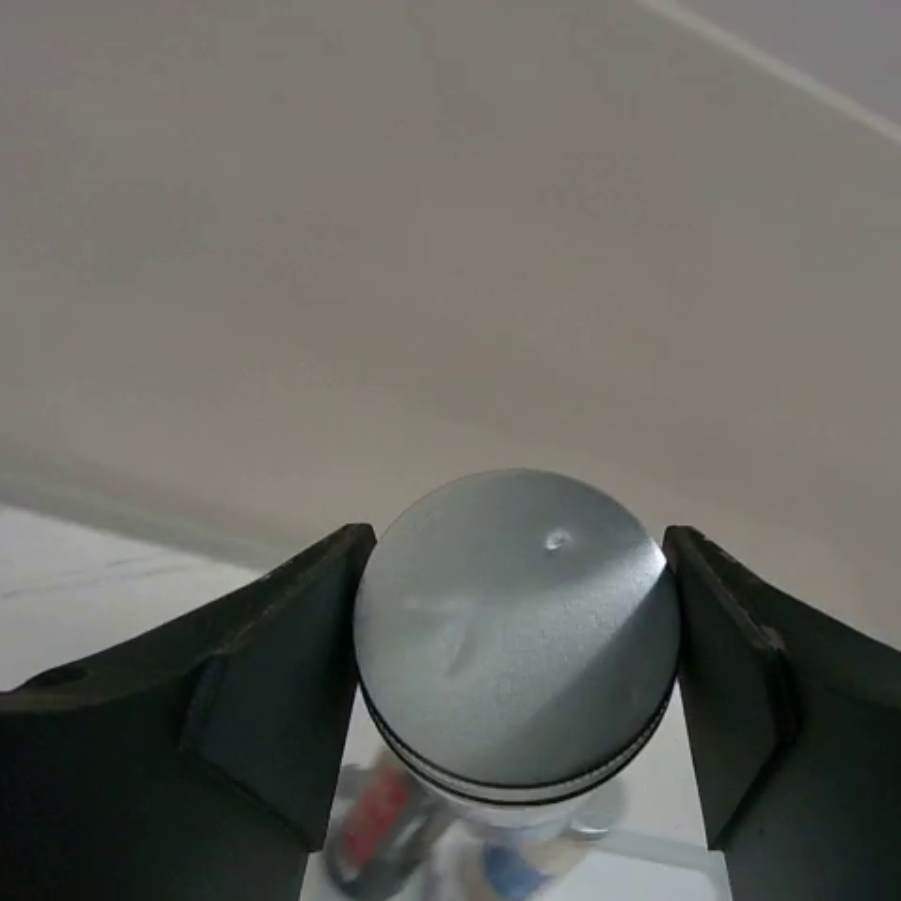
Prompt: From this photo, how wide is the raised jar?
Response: 0.055 metres

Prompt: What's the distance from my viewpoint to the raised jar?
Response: 0.121 metres

